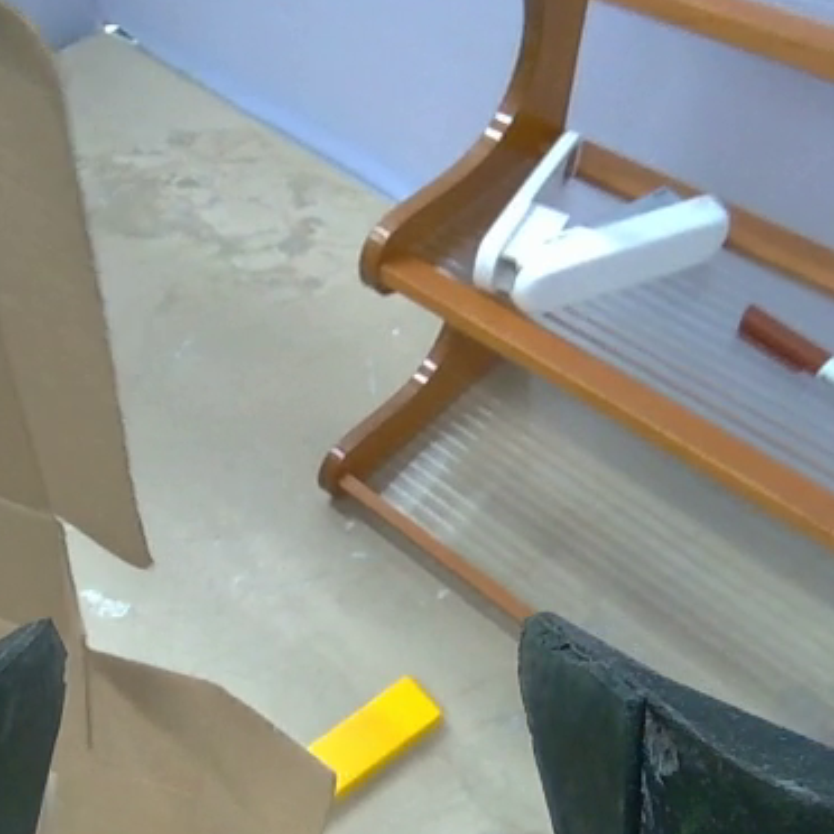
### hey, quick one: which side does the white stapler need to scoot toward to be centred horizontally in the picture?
Left

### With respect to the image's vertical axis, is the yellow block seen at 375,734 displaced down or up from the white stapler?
Down

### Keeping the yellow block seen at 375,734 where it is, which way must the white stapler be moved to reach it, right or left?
Left

